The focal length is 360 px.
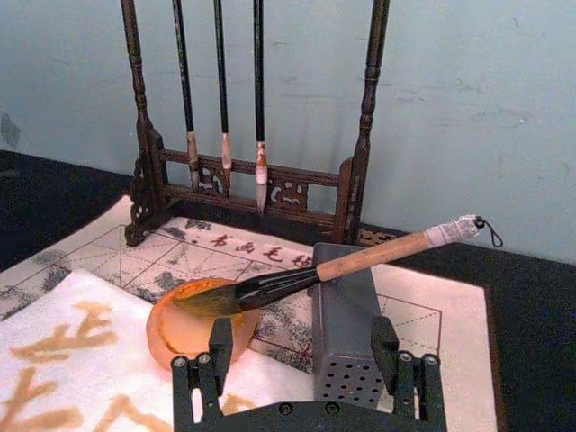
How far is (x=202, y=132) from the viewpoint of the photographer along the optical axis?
536 mm

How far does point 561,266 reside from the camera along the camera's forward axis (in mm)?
404

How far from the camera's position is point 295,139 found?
0.481 m

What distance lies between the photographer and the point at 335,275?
264mm

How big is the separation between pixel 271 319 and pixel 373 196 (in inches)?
9.11

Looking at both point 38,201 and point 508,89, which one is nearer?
point 508,89

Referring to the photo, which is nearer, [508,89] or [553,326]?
[553,326]

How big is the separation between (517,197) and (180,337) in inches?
15.31

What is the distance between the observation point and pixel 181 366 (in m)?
0.138

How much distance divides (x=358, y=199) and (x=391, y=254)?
109mm

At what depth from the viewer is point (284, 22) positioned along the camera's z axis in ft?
1.378

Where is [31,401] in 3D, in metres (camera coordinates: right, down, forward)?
(-0.182, 0.133, 0.251)

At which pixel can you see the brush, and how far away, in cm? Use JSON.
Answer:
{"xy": [360, 261], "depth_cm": 25.2}

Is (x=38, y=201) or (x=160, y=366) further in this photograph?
(x=38, y=201)

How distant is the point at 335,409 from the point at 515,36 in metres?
0.391

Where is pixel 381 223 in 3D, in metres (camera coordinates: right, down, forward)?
(0.130, 0.010, 0.486)

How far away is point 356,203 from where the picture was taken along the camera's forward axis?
1.128 feet

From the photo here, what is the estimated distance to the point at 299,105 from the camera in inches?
18.04
